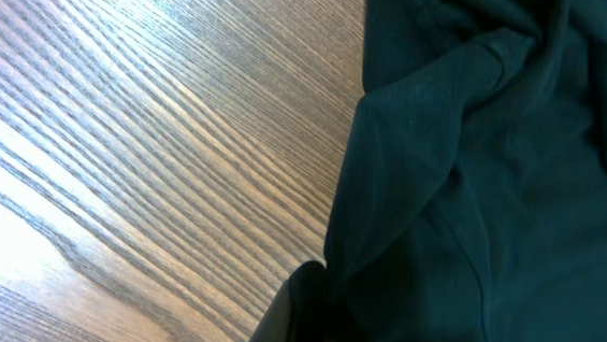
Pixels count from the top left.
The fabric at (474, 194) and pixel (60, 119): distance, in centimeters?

Around 24.5 centimeters

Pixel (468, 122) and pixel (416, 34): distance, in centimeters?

Around 6.2 centimeters

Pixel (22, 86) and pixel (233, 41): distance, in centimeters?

Around 11.2 centimeters

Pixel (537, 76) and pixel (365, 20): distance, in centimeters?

Around 11.4 centimeters

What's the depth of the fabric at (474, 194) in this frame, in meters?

Around 0.219 meters

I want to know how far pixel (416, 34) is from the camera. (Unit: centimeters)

Around 20.8 centimeters

